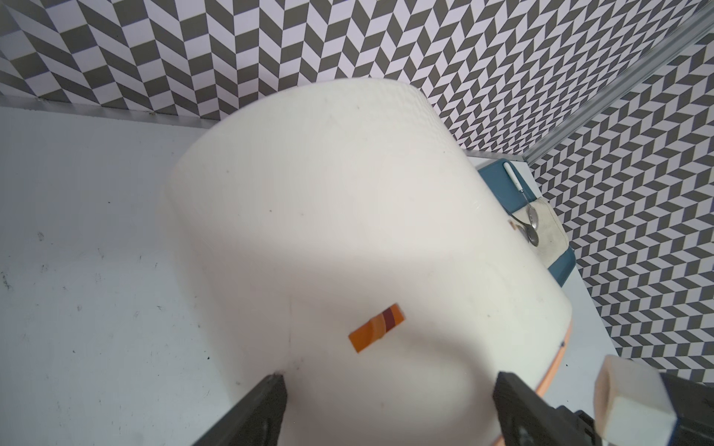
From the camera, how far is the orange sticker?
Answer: About 9.8 centimeters
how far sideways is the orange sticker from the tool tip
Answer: Right: 0.2 centimeters
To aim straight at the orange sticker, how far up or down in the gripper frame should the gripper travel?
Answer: Up: 1.4 centimeters
